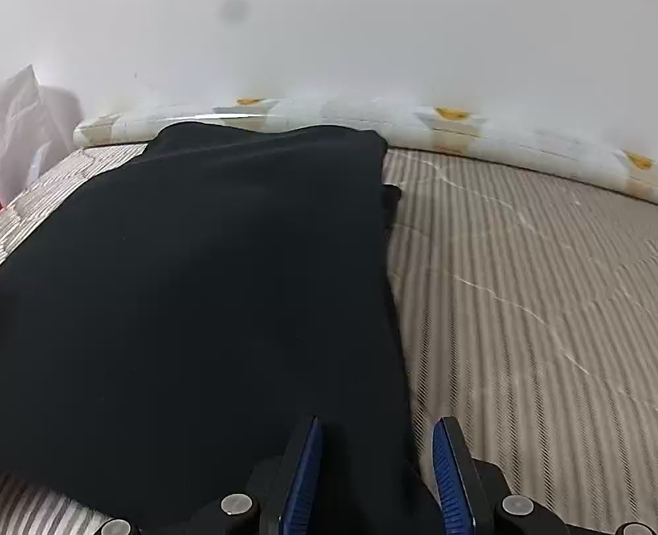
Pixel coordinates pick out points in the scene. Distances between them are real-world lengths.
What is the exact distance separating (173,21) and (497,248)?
1.702 ft

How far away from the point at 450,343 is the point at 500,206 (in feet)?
0.64

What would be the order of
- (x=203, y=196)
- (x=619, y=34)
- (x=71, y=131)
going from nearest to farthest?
(x=203, y=196), (x=619, y=34), (x=71, y=131)

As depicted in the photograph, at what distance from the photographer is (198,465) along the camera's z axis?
4.92 inches

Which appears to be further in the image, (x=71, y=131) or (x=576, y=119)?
(x=71, y=131)

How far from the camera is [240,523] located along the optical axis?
68mm

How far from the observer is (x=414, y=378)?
0.20m

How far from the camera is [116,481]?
0.403ft

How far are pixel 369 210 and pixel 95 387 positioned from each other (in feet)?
0.53

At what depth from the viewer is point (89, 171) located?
47.5 cm

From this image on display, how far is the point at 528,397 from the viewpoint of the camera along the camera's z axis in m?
0.19

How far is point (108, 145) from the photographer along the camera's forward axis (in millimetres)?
543

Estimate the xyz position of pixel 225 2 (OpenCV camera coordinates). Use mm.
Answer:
(-146, -357, 449)

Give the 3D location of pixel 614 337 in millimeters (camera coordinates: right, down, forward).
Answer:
(188, 41, 220)

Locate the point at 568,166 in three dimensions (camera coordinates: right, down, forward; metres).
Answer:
(0.277, -0.129, 0.414)

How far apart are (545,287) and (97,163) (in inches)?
21.85

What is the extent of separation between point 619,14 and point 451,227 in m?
0.37

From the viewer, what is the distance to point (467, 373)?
204mm

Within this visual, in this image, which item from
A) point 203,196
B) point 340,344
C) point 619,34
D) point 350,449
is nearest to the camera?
point 350,449

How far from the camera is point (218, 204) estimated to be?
226 mm

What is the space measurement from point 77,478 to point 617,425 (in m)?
0.26

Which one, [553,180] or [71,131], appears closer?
[553,180]

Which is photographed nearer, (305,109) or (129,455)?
(129,455)
